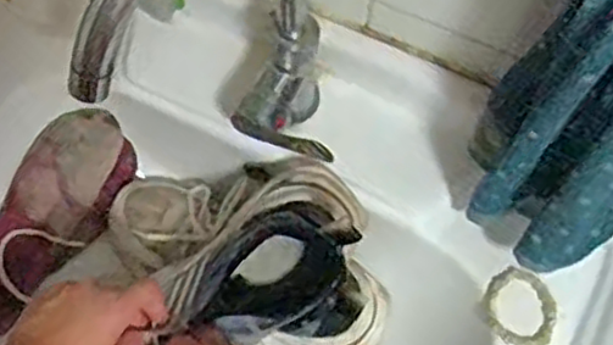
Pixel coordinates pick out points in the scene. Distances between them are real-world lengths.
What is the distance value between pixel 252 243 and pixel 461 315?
201 millimetres

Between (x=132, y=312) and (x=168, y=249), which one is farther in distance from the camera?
(x=168, y=249)

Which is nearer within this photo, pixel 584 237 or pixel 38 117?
pixel 584 237

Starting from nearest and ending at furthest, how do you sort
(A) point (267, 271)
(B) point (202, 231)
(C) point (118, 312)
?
(C) point (118, 312) < (A) point (267, 271) < (B) point (202, 231)

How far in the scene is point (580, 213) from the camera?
56.1cm

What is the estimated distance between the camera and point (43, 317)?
55.5 centimetres

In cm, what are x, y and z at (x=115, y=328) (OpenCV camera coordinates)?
(-13.4, 11.0, 57.3)

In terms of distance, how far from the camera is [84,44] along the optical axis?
40.1 centimetres

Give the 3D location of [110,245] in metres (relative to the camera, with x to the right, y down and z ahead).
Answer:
(-0.187, 0.070, 0.776)

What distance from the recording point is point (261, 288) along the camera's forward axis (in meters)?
0.676

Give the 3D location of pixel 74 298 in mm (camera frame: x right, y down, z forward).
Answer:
(-161, 88, 564)

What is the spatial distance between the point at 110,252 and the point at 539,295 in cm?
38.2

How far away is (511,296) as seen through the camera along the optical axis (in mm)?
691

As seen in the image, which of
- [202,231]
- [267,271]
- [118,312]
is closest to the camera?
[118,312]

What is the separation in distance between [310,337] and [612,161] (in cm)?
31.2

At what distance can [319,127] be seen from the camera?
2.617ft

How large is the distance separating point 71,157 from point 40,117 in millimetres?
51

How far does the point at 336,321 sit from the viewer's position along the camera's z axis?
2.354 feet

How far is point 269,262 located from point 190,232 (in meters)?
0.108

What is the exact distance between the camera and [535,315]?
0.685 m

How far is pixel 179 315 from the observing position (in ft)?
2.027

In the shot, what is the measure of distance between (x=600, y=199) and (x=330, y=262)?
0.186 metres
